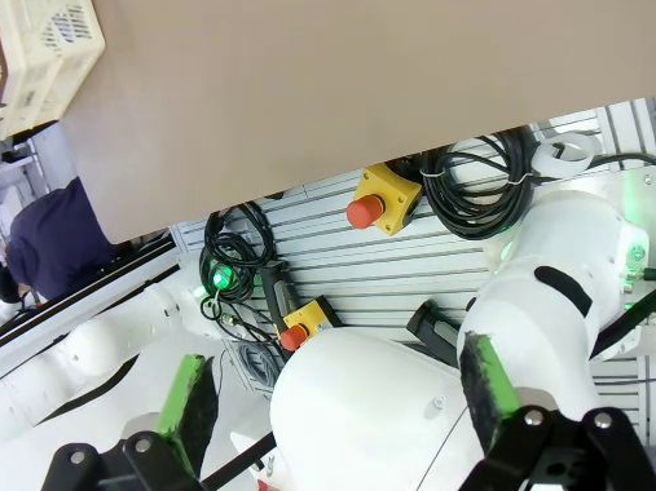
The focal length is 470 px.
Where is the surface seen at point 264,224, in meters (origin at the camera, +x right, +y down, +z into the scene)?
(-0.118, -0.039, 0.872)

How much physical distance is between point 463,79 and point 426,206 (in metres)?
0.258

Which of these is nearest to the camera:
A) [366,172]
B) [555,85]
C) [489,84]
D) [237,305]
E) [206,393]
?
[206,393]

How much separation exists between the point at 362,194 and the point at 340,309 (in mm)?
299

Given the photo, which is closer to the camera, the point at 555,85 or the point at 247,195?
the point at 555,85

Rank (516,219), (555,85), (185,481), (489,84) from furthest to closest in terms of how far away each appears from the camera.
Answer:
(516,219) → (489,84) → (555,85) → (185,481)

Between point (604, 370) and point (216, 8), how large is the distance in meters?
0.694

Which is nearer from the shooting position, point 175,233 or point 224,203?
point 224,203

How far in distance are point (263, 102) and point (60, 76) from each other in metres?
0.521

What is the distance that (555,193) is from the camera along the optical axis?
0.483 metres

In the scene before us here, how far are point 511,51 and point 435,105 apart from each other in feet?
0.302

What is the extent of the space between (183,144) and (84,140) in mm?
439

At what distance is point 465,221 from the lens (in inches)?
22.23

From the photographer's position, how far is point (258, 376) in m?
1.116

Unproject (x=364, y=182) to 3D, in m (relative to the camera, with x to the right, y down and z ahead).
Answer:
(0.047, -0.082, 0.608)

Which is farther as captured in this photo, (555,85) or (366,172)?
(366,172)

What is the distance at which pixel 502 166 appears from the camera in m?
0.510

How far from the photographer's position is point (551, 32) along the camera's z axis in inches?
12.51

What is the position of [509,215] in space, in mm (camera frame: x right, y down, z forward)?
(211, -35, 520)

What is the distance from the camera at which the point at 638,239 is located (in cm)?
43.0

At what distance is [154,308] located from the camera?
0.940 metres

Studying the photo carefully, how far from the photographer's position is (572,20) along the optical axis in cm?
30.2

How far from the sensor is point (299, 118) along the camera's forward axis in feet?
1.740
